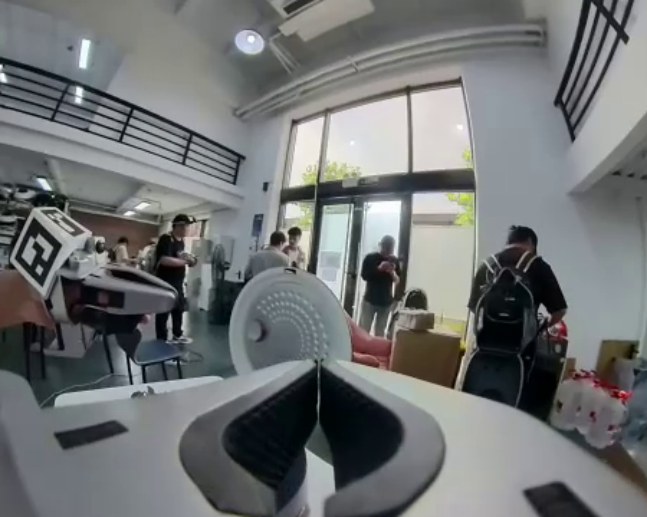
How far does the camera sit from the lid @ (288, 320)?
37 cm from the camera.
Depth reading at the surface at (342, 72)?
Around 319 cm.
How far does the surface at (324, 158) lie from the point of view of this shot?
The camera is 397 cm from the surface at (324, 158).
